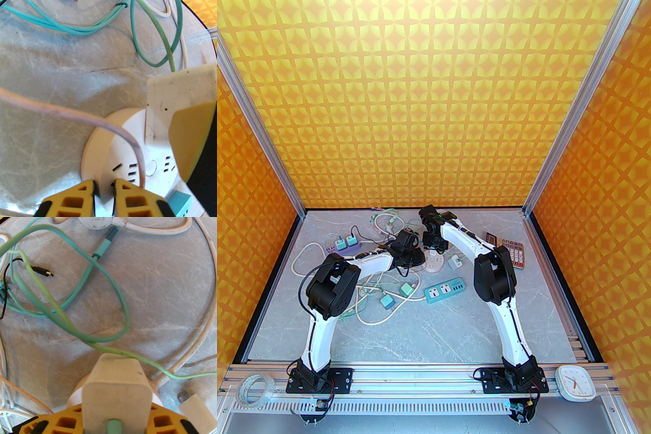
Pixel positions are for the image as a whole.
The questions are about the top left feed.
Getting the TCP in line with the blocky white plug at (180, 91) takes 2.0 inches right and 2.3 inches up.
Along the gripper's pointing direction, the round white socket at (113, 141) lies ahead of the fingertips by 0.3 inches.
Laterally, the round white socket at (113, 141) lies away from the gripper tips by 0.5 inches right.
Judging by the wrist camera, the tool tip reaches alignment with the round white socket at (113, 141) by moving up.
